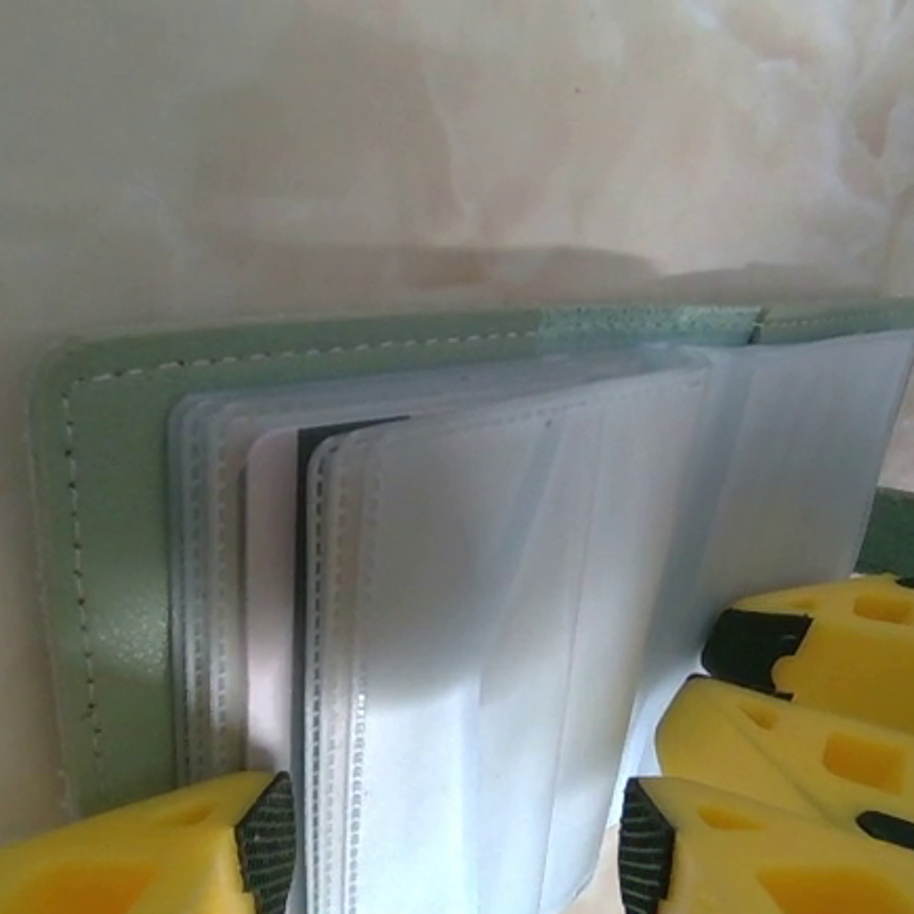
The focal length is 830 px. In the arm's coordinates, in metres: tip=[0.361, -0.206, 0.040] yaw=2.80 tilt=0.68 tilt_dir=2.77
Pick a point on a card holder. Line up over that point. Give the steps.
Card holder: at (106, 589)
Spot straight below the gripper: (404, 763)
Gap right in the picture ≈ -0.026 m
Gap up in the picture ≈ 0.029 m
Picture right, in the arm's axes = (cos(yaw), sin(yaw)) = (cos(2.80), sin(2.80)) = (-0.942, 0.335)
Picture up, in the arm's axes = (-sin(yaw), cos(yaw)) = (-0.335, -0.942)
Move = gap right * picture right + gap up * picture up = -0.026 * (-0.942, 0.335) + 0.029 * (-0.335, -0.942) = (0.015, -0.036) m
New position = tip + move = (0.361, -0.206) + (0.015, -0.036) = (0.376, -0.242) m
Length of the move = sqrt(0.015^2 + (-0.036)^2) = 0.039 m
Already lined up (within 0.02 m)? 0.039 >= 0.02, so no
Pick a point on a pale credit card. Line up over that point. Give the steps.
Pale credit card: at (274, 631)
Spot straight below the gripper: (404, 763)
Gap right in the picture ≈ -0.013 m
Gap up in the picture ≈ 0.023 m
Picture right, in the arm's axes = (cos(yaw), sin(yaw)) = (cos(2.80), sin(2.80)) = (-0.942, 0.335)
Picture up, in the arm's axes = (-sin(yaw), cos(yaw)) = (-0.335, -0.942)
Move = gap right * picture right + gap up * picture up = -0.013 * (-0.942, 0.335) + 0.023 * (-0.335, -0.942) = (0.005, -0.026) m
New position = tip + move = (0.361, -0.206) + (0.005, -0.026) = (0.366, -0.232) m
Length of the move = sqrt(0.005^2 + (-0.026)^2) = 0.026 m
Already lined up (within 0.02 m)? 0.026 >= 0.02, so no
